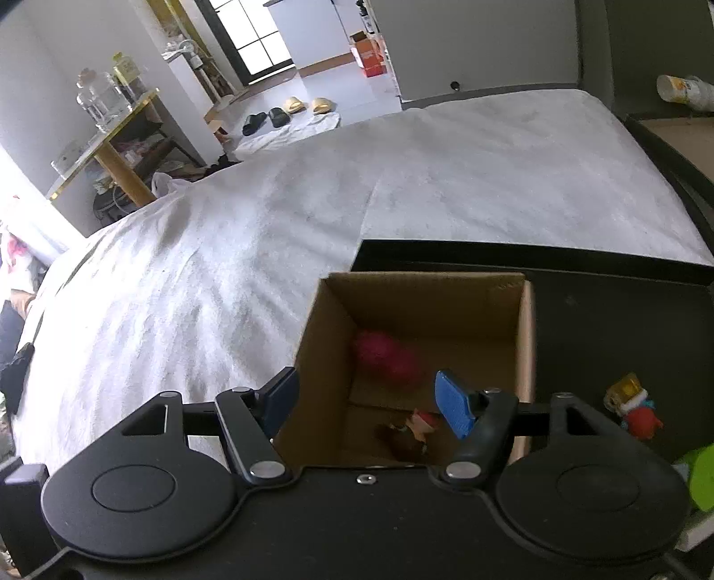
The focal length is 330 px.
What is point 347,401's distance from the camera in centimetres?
26.6

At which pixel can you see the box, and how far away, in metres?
[423,289], 0.223 metres

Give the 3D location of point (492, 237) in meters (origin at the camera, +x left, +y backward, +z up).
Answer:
(-0.132, -0.316, 0.076)

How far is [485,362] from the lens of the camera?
0.806ft

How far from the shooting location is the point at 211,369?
357 millimetres

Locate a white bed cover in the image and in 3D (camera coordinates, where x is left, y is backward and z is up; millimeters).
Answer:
(267, 246), at (129, -427, 87)

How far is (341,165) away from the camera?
464mm

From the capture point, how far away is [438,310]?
237 mm

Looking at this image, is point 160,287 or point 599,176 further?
point 160,287

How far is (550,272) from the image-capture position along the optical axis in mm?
268

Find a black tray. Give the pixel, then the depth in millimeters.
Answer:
(602, 321), 227 millimeters

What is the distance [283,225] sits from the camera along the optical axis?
440 mm

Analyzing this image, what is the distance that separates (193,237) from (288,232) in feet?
0.740

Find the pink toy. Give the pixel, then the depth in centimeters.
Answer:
(385, 358), 25.5 centimeters

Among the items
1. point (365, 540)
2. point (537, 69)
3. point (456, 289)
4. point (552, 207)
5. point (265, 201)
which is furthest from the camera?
point (537, 69)

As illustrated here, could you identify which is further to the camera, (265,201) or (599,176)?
(265,201)

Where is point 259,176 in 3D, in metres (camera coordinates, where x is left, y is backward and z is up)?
(0.186, -0.535, 0.239)

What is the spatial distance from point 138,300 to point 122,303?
6.9 cm

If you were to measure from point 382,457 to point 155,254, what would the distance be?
1.888 ft

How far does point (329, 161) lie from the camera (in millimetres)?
481

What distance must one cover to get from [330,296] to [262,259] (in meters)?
0.209
